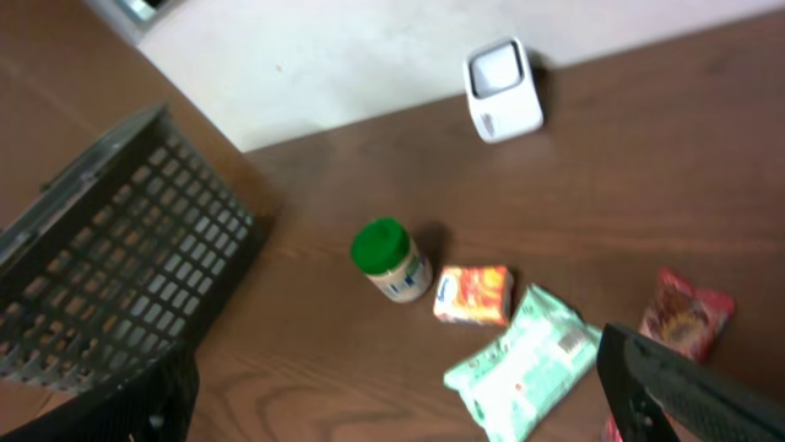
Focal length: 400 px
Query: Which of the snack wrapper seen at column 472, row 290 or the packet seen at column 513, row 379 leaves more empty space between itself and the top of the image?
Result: The packet.
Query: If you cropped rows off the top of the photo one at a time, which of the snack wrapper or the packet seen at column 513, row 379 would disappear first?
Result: The snack wrapper.
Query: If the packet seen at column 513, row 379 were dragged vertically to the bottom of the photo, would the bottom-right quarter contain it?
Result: Yes.
